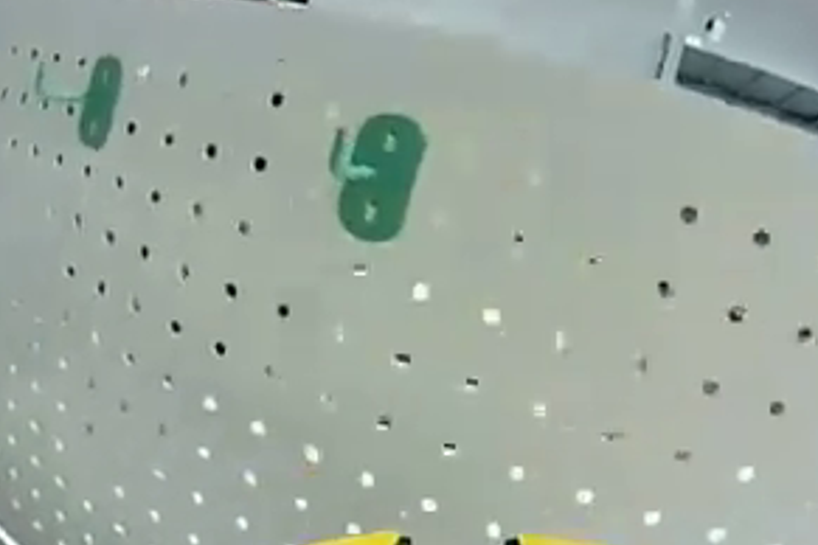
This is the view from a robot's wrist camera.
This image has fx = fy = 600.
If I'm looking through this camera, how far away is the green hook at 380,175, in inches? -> 8.1 inches.
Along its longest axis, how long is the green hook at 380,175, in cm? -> Estimated 4.5 centimetres.
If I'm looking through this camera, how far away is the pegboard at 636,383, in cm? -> Roughly 18.6 centimetres.
